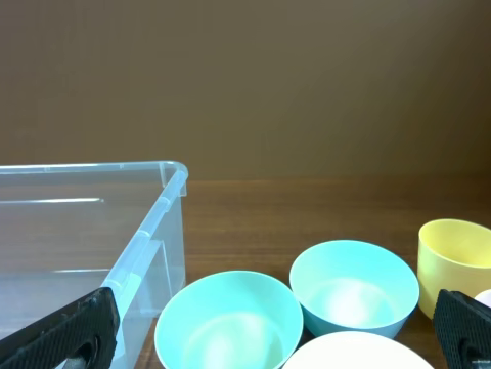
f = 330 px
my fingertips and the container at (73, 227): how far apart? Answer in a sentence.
Measured from the fingertips, the container at (73, 227) is 35.8 cm away.
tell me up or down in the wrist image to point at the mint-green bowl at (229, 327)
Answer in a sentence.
In the camera picture, the vertical way to aim at the mint-green bowl at (229, 327) is down.
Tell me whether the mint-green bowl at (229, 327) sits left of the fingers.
Yes
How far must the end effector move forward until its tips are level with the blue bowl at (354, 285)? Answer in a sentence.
The forward distance from the fingertips along the tool axis to the blue bowl at (354, 285) is 21.5 cm.
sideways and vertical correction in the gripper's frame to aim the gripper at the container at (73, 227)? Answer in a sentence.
It's 23.6 cm left and 12.4 cm down in the gripper's frame.
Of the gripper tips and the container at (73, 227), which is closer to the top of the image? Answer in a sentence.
The container at (73, 227) is nearer the top of the image than the gripper tips.
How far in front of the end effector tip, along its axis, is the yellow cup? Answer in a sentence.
The yellow cup lies ahead of the gripper tips, along the gripper axis, by 20.7 cm.
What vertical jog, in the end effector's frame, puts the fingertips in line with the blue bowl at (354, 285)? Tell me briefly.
It's 18.3 cm down.
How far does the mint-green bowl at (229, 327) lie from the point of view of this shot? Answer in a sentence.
From where the picture was taken, the mint-green bowl at (229, 327) is about 31.6 cm away.
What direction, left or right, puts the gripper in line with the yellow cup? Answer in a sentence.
For alignment with the yellow cup, the direction of travel is right.
